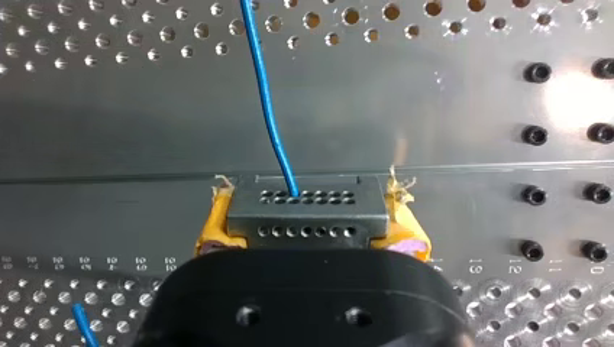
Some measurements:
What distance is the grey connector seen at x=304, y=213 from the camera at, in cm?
Roughly 11.9 cm.
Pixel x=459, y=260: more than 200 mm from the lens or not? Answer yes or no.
Yes
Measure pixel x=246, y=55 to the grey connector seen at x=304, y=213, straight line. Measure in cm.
15.4 cm
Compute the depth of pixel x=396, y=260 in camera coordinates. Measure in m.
That's 0.088 m.
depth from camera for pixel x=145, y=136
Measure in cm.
Looks like 26.7 cm.
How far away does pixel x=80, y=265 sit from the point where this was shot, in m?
The depth is 0.296 m.
